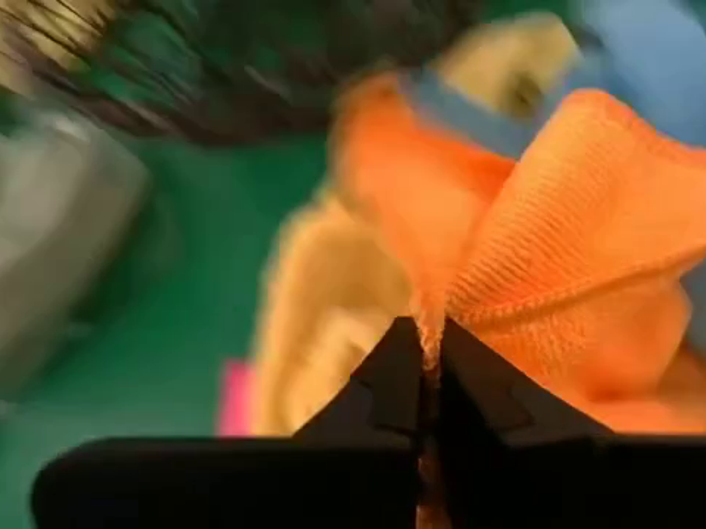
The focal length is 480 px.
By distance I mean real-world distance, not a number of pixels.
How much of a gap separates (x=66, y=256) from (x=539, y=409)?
0.295m

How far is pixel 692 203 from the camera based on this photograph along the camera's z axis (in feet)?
0.382

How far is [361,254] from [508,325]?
8.7cm

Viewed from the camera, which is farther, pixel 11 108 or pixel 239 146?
pixel 11 108

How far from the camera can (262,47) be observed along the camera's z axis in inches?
12.98

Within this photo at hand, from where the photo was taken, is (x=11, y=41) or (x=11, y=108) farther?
(x=11, y=108)

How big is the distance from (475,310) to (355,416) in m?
0.051

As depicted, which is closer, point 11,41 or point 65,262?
point 65,262

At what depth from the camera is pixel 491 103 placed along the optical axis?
201 millimetres

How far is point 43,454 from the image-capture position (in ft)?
1.043

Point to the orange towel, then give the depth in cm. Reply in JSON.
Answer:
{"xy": [469, 300], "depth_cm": 10.6}

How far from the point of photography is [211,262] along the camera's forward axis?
307 mm

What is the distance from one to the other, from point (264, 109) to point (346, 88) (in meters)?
0.057

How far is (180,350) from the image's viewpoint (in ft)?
0.980

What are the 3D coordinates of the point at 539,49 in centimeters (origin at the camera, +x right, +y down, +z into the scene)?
(7.9, -9.1, 19.8)

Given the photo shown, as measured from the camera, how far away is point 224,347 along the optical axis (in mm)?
287

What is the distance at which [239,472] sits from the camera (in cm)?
3.5

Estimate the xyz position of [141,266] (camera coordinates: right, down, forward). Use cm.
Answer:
(-14.3, 0.2, 32.8)
